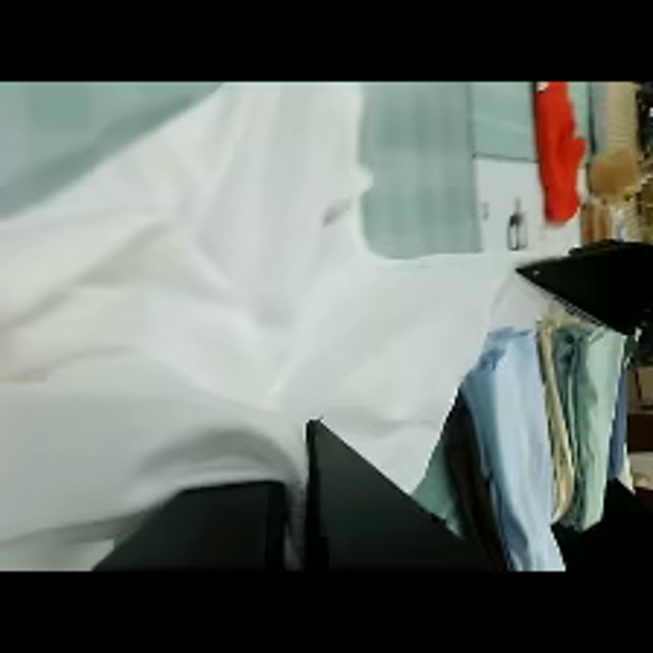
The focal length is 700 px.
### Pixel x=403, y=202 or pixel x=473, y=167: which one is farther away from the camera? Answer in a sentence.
Of pixel x=403, y=202 and pixel x=473, y=167, the one farther from the camera is pixel x=473, y=167.

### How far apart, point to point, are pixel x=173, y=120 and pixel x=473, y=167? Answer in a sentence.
Measured point to point, pixel x=173, y=120 and pixel x=473, y=167 are 49.4 cm apart.

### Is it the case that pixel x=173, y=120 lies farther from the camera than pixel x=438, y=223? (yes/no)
no

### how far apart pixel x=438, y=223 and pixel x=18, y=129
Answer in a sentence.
Measured point to point, pixel x=438, y=223 and pixel x=18, y=129 are 48.2 cm apart.

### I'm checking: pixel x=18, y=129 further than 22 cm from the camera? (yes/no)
yes

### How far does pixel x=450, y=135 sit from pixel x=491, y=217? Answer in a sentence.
The straight-line distance between pixel x=491, y=217 and pixel x=450, y=135 is 13.4 cm.

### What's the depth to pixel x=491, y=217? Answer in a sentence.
From where the picture was taken, pixel x=491, y=217 is about 84.4 cm away.

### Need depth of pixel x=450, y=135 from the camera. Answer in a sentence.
The distance between the lens and pixel x=450, y=135 is 75.4 cm.

